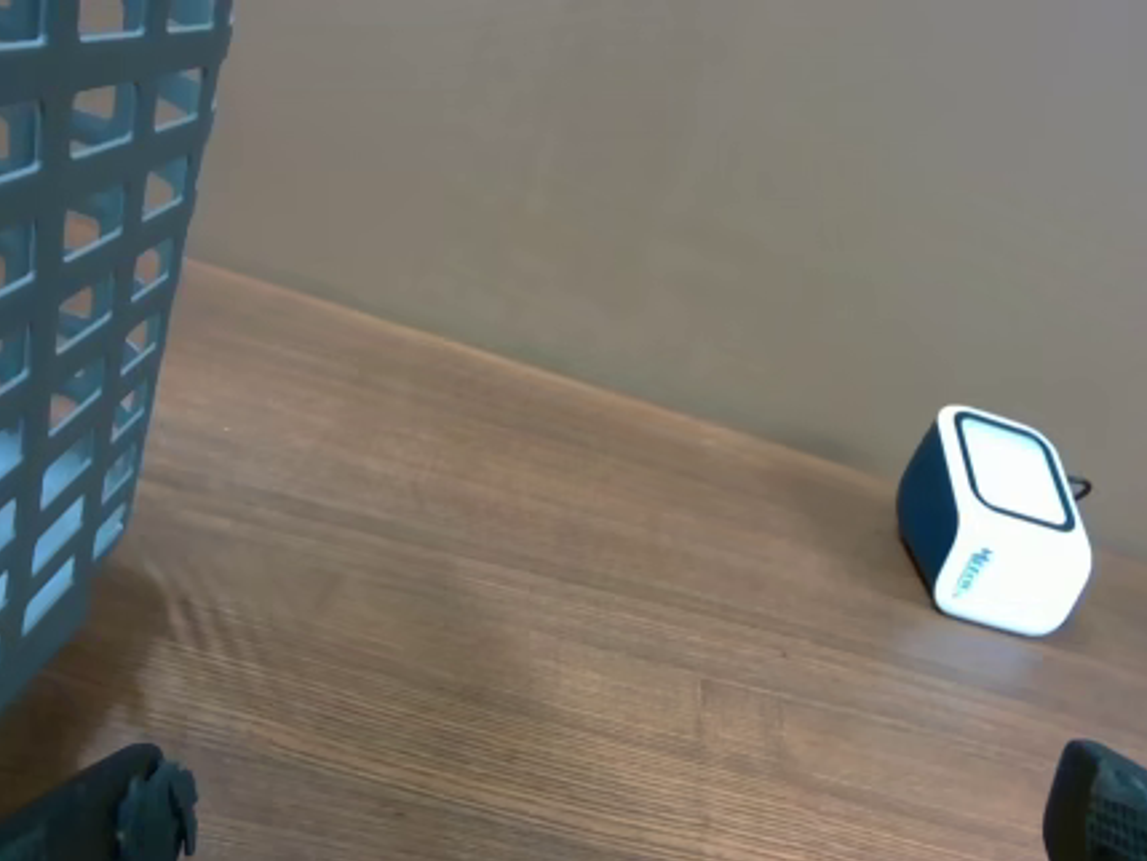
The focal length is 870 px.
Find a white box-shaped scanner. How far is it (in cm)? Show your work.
Location: (993, 525)
Opposite edges: (898, 490), (1089, 553)
Apparent size = √((1089 − 898)² + (553 − 490)²) = 201 px
Actual size ≈ 11.9 cm
Depth = focal length × actual size ÷ apparent size = 870 × 11.9 ÷ 201 = 51.5 cm
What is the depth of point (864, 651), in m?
0.455
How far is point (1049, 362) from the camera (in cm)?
62.5
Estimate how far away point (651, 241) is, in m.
0.600
